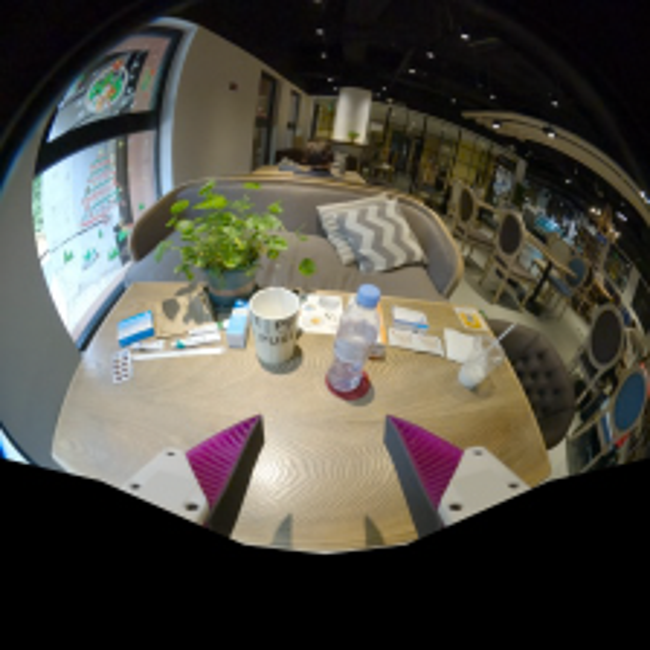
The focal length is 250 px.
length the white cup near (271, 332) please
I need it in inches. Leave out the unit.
5.8
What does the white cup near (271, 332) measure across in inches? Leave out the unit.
2.8
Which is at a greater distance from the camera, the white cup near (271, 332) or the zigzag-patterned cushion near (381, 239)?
zigzag-patterned cushion
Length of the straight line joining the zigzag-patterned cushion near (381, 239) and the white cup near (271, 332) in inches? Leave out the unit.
39.7
